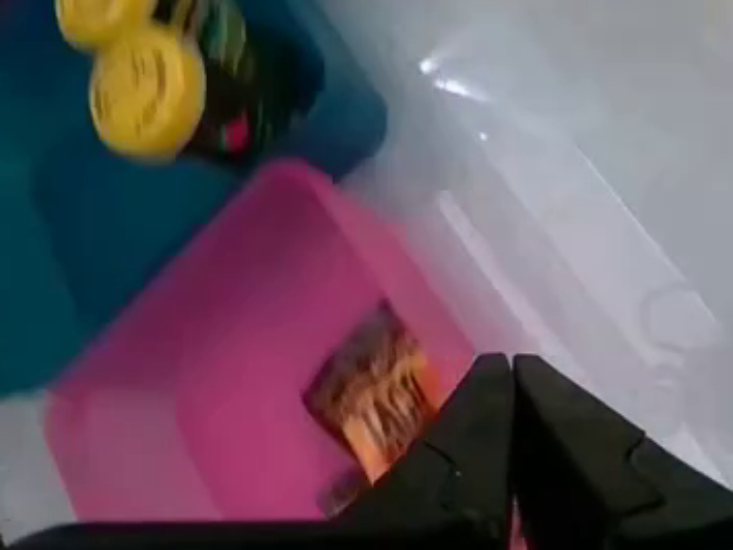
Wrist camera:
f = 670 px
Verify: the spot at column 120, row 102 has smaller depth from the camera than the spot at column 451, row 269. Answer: Yes.
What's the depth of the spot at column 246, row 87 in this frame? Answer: It's roughly 29.5 cm from the lens.
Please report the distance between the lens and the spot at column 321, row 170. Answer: Approximately 31.7 cm.
